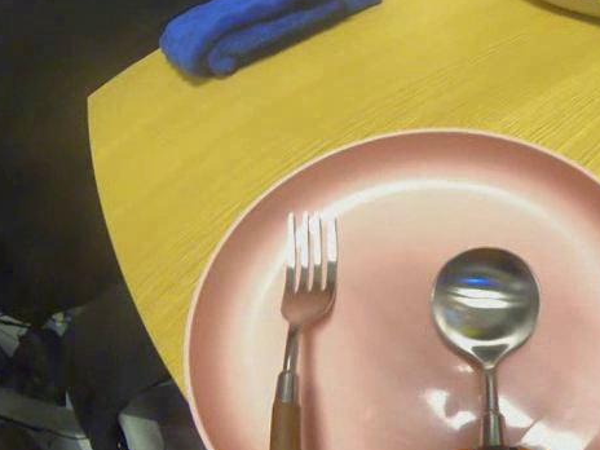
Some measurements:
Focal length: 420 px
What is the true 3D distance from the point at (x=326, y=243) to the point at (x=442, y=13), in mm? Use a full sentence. The distance separating the point at (x=326, y=243) and the point at (x=442, y=13) is roughly 294 millimetres.
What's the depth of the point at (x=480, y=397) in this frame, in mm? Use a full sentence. Along the camera's viewing axis, the point at (x=480, y=397) is 129 millimetres out.
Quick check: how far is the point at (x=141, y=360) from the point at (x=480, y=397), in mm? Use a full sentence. A string stretched from the point at (x=141, y=360) to the point at (x=480, y=397) would measure 539 millimetres.
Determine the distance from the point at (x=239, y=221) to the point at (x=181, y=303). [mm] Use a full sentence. The distance separating the point at (x=239, y=221) and the point at (x=181, y=303) is roughly 59 millimetres.
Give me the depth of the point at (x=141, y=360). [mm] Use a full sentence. The distance between the lens and the point at (x=141, y=360) is 556 millimetres.
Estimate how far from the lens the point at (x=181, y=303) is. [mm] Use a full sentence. The estimated depth of the point at (x=181, y=303) from the camera is 212 millimetres.
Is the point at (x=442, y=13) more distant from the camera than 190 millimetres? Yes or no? Yes
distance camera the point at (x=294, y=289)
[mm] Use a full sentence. The z-distance from the camera to the point at (x=294, y=289) is 182 millimetres.
